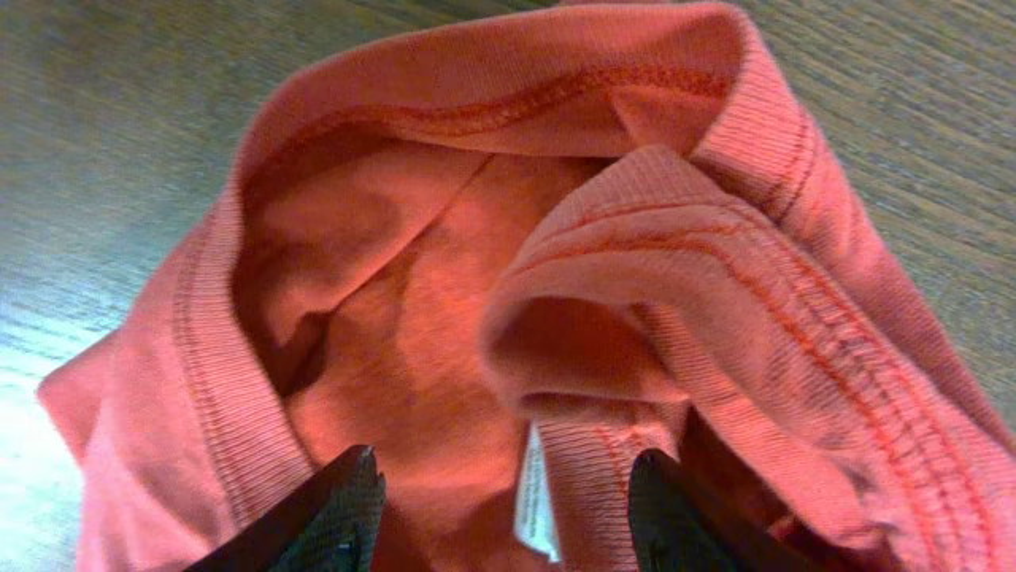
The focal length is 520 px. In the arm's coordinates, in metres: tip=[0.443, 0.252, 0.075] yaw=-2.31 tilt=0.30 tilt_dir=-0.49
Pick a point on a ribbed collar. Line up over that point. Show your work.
Ribbed collar: at (475, 110)
Where the gripper would land: (521, 354)
Gap right in the picture ≈ -0.013 m
Gap up in the picture ≈ 0.075 m
Picture right, in the arm's axes = (cos(yaw), sin(yaw)) = (cos(-2.31), sin(-2.31)) = (-0.674, -0.739)
Picture up, in the arm's axes = (-sin(yaw), cos(yaw)) = (0.739, -0.674)
Move = gap right × picture right + gap up × picture up = -0.013 × (-0.674, -0.739) + 0.075 × (0.739, -0.674) = (0.064, -0.041) m
New position = tip + move = (0.443, 0.252) + (0.064, -0.041) = (0.507, 0.211) m
Length of the move = √(0.064² + (-0.041)²) = 0.076 m
Already lined up (within 0.02 m)? 0.076 ≥ 0.02, so no
